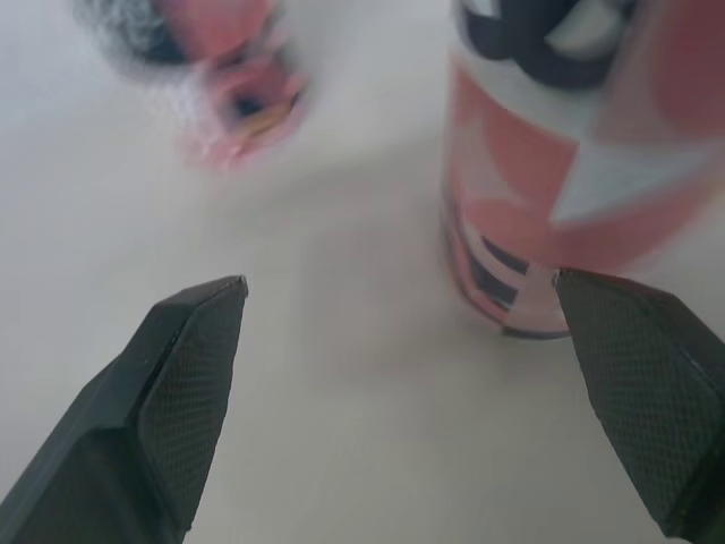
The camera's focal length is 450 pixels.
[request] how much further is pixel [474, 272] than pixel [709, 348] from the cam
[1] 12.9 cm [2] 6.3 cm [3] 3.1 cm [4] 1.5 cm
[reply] [2]
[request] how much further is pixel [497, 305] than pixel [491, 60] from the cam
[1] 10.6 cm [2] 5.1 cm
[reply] [2]
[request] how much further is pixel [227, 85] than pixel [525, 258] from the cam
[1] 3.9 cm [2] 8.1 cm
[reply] [2]
